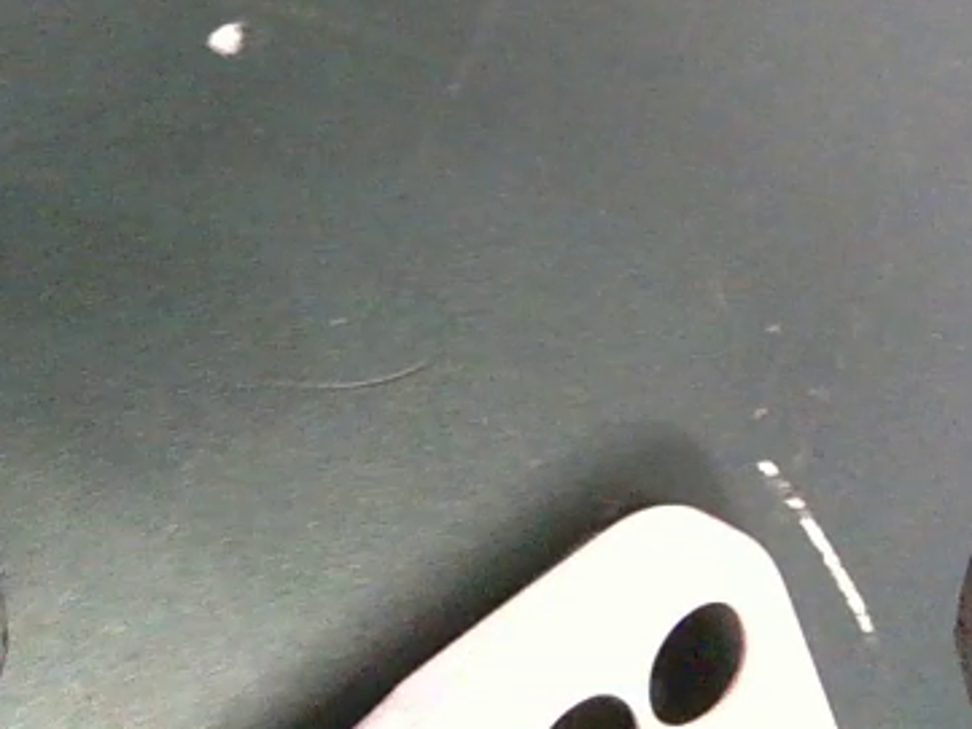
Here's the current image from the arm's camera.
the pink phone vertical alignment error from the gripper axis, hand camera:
Down: 1.3 inches.
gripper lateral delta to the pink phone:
Right: 0.7 inches.
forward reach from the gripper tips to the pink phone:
0.5 inches.
